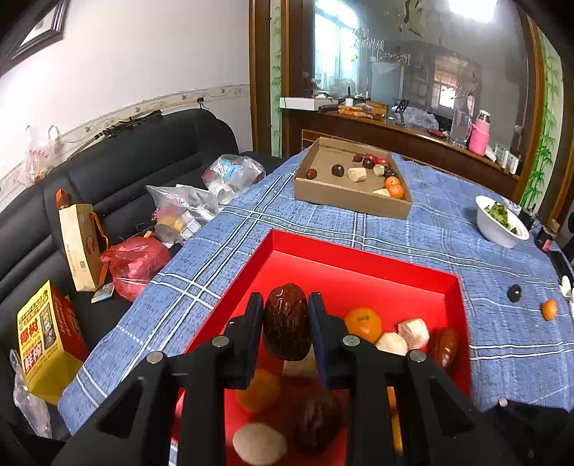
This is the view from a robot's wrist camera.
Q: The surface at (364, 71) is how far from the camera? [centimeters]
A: 258.4 cm
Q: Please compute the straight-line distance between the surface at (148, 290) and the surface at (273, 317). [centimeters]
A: 18.3 cm
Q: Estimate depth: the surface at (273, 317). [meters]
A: 0.112 m
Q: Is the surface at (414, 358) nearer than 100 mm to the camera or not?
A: yep
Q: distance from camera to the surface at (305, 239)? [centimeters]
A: 24.8 cm
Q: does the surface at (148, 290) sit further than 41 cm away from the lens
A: nope
